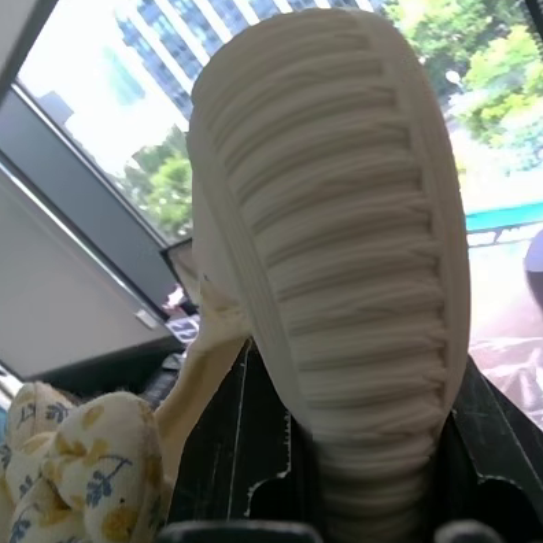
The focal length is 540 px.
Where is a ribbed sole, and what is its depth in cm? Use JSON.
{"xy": [327, 184], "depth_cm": 5.9}
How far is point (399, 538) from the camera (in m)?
0.070
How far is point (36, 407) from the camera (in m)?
0.127
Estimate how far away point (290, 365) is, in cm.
6.3
